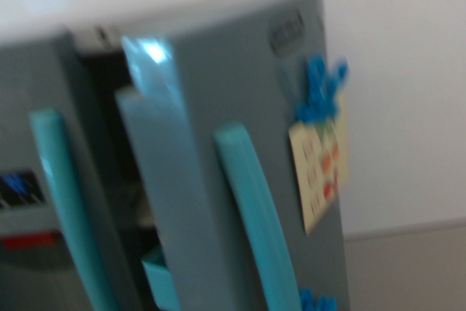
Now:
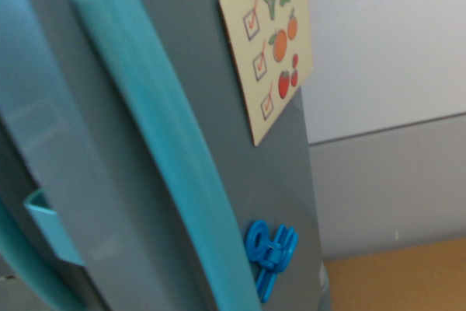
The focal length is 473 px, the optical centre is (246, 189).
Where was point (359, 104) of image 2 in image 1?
[384, 208]
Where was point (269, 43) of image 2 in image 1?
[319, 161]
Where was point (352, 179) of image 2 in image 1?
[379, 274]
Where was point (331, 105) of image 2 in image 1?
[360, 207]
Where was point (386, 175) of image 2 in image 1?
[409, 271]
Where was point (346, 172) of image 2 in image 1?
[372, 266]
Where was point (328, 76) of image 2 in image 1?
[357, 184]
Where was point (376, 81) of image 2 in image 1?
[398, 190]
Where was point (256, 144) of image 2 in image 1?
[307, 232]
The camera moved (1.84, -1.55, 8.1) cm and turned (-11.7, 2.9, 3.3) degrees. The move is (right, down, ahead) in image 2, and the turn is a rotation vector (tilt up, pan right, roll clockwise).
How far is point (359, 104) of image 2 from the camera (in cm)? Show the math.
In image 1: (384, 208)
Lens distortion: small
Without the rotation = (384, 208) rotated by (11.7, -2.9, -3.3) degrees = (358, 104)
Parallax in x = 358 - 359 = -1 px, too small to triangulate
Depth by eye ~ 46.3 cm
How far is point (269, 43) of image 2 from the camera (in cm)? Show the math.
In image 1: (319, 161)
Lens distortion: small
Without the rotation = (319, 161) rotated by (11.7, -2.9, -3.3) degrees = (292, 58)
Parallax in x = 292 - 269 = 23 px
Pixels from centre = 292 - 246 = 46 px
Depth = (focal length * move right - pixels from centre * move ahead) / parallax = (473 * 1.84 - 46 * 8.1) / 23 = (870.32 - 372.6) / 23 = 497.72 / 23 = 21.6 cm
